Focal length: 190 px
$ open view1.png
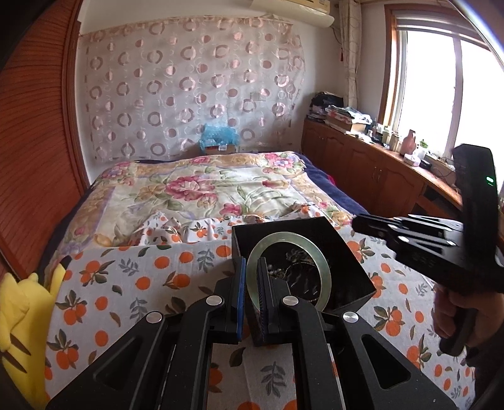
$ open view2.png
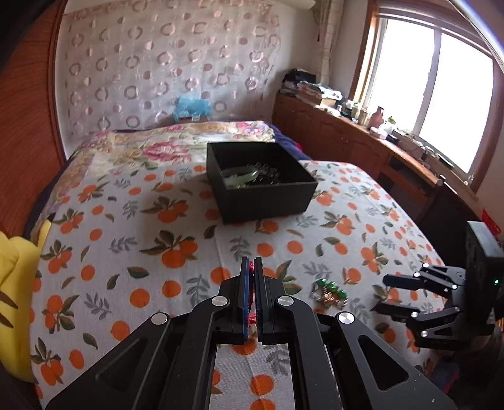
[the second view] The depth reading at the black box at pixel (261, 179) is 12.2 inches.
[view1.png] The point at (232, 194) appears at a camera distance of 36.6 inches.
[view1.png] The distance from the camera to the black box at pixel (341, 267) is 8.4 inches.
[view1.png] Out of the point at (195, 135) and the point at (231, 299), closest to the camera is the point at (231, 299).
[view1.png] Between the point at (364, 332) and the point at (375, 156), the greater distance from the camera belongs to the point at (375, 156).
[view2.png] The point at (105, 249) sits 7.0 inches from the camera.
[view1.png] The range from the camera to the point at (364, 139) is 52.6 inches.
